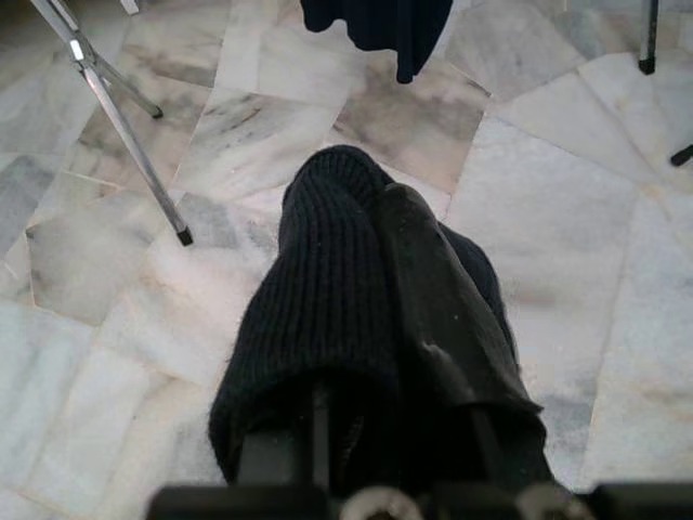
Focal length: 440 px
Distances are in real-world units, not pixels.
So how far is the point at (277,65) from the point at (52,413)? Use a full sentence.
As the crow flies, the point at (277,65) to the point at (52,413) is 35.4 inches.
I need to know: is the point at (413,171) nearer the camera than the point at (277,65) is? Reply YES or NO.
YES
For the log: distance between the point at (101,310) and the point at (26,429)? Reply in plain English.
Straight-line distance, the point at (101,310) to the point at (26,429): 9.1 inches.
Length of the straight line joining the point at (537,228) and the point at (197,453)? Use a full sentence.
A string stretched from the point at (537,228) to the point at (197,453) would measure 28.2 inches.
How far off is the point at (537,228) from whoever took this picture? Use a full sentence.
From the viewpoint of this photo, the point at (537,228) is 32.4 inches away.
